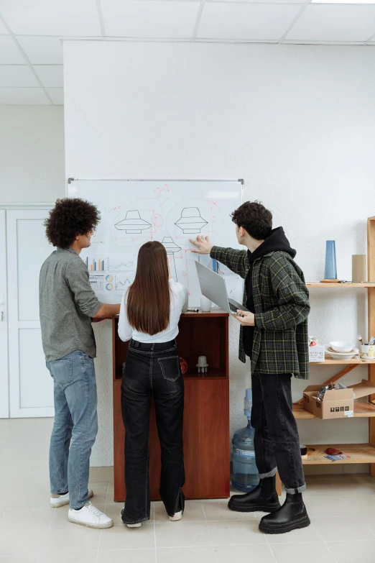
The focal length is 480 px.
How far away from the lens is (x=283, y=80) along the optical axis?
294 centimetres

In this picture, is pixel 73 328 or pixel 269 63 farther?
pixel 269 63

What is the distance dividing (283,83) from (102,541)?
8.95ft

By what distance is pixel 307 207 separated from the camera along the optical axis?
2.98 metres

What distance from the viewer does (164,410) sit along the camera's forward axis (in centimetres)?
233

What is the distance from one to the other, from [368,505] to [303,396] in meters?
0.66

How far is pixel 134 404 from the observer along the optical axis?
230 cm

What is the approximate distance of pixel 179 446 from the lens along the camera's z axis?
2375 mm

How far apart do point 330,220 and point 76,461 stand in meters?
2.04

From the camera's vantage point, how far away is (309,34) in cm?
280

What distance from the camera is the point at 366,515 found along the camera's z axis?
8.13 ft

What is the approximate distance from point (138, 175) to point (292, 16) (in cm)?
121

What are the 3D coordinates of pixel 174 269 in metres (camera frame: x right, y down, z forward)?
(-0.08, -0.07, 2.87)

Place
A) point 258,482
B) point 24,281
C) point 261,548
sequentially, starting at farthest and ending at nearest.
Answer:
point 24,281
point 258,482
point 261,548

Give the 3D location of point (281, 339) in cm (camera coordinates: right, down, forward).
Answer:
(45, 28, 227)

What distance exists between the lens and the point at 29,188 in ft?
13.4

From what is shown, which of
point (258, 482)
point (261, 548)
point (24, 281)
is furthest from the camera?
point (24, 281)

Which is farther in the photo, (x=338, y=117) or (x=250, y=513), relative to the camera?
(x=338, y=117)

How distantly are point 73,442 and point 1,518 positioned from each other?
58 centimetres

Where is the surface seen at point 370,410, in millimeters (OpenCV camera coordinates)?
(1073, 759, 2795)

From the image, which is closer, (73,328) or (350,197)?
(73,328)

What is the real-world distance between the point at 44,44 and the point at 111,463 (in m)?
2.58

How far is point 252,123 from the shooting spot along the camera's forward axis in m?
2.93
